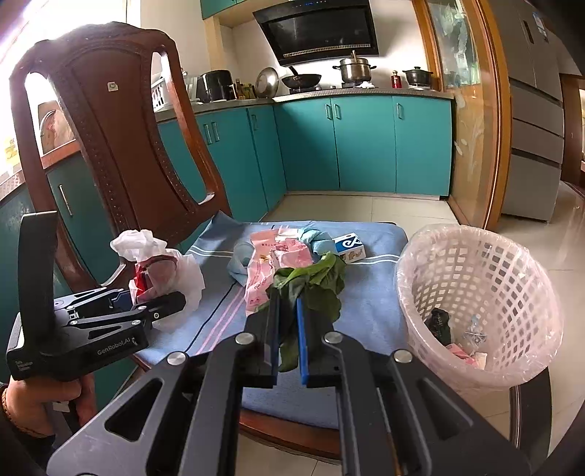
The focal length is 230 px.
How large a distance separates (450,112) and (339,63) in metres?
0.966

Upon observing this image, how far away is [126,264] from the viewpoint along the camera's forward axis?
299 millimetres

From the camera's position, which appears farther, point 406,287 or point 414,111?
point 414,111

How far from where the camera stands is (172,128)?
27.40 inches

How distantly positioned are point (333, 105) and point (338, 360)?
1.568 m

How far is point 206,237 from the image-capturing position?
1.694 feet

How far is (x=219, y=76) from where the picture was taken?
118.6cm

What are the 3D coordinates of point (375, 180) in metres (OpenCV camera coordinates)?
(0.615, -0.408, 1.499)

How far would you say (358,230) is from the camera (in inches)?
16.77

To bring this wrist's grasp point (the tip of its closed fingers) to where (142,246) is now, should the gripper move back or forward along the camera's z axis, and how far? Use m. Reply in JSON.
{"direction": "forward", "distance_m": 0.020}

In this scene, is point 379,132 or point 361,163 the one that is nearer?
point 379,132

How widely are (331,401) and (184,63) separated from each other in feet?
6.315

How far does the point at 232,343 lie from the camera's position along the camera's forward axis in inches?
2.84

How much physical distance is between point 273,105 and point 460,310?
1611mm

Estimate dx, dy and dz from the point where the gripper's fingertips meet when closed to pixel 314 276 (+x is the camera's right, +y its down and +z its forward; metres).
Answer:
(0.014, -0.013, 0.007)

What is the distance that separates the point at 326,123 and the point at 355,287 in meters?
1.383

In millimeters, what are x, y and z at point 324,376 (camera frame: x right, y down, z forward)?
(11, 44, 62)

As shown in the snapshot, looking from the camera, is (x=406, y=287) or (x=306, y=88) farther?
(x=306, y=88)

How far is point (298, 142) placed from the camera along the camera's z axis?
1532mm

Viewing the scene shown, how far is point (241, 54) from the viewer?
63.19 inches

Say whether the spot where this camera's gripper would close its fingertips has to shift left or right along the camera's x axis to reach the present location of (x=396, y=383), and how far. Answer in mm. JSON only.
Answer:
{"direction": "right", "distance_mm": 32}

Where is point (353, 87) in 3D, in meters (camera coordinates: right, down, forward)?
(0.441, -1.036, 1.260)

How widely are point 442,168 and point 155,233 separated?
1.657 metres

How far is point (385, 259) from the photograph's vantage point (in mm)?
343

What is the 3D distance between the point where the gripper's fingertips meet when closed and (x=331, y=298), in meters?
0.026

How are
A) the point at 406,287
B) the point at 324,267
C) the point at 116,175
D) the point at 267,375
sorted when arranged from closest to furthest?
the point at 267,375
the point at 324,267
the point at 406,287
the point at 116,175

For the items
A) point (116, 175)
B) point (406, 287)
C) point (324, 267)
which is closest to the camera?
point (324, 267)
